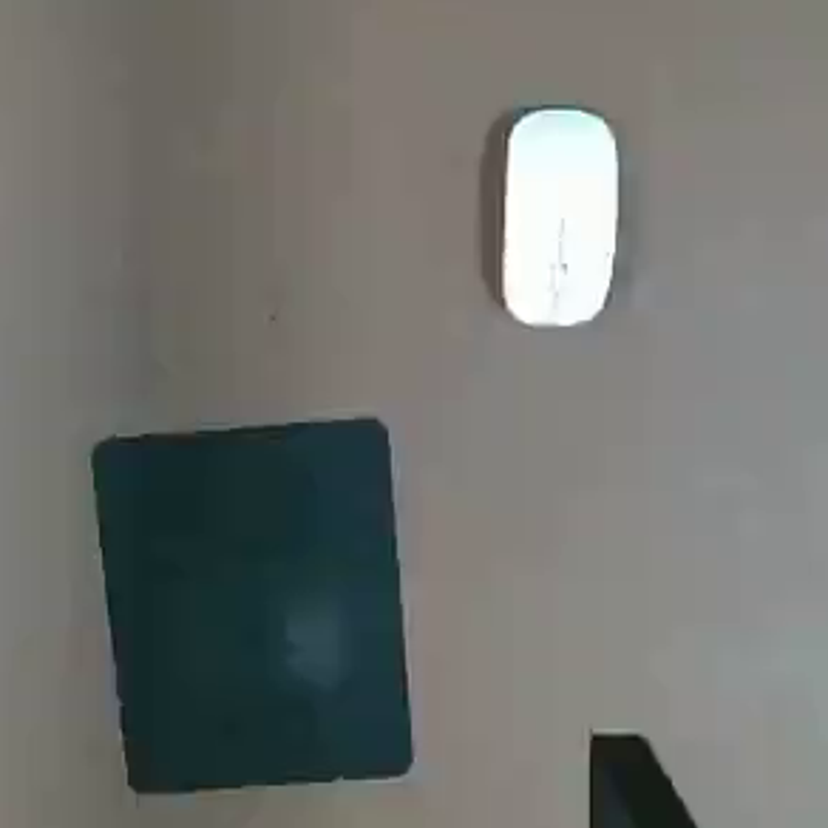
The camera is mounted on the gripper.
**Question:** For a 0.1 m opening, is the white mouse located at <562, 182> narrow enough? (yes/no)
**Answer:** yes

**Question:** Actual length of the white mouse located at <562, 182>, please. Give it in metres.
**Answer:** about 0.113 m

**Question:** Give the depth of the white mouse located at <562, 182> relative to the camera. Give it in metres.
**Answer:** about 0.577 m

